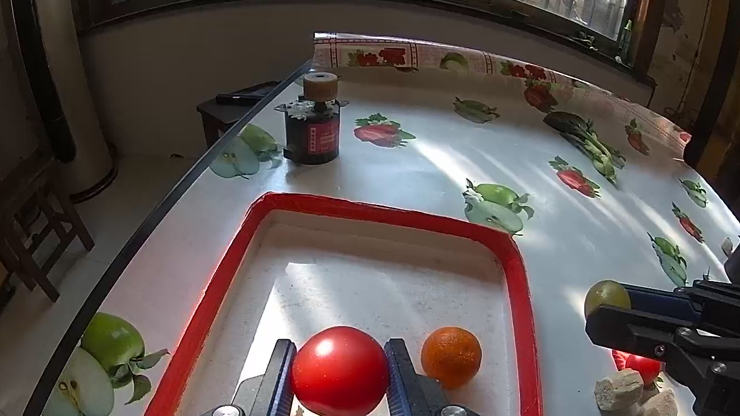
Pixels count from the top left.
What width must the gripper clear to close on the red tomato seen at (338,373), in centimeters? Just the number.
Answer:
3
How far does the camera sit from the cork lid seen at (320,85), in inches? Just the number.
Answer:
12
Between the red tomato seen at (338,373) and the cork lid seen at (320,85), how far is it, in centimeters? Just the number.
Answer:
28
